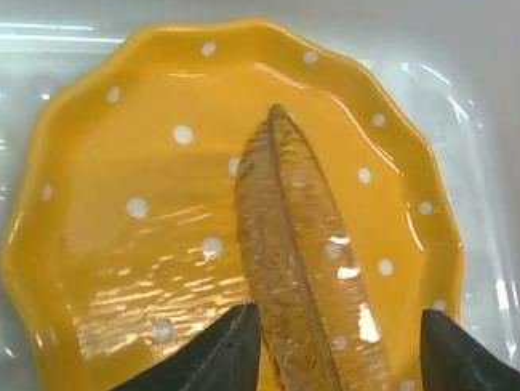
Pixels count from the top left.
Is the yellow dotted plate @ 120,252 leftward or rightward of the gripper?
left
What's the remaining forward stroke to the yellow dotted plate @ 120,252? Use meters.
0.061 m
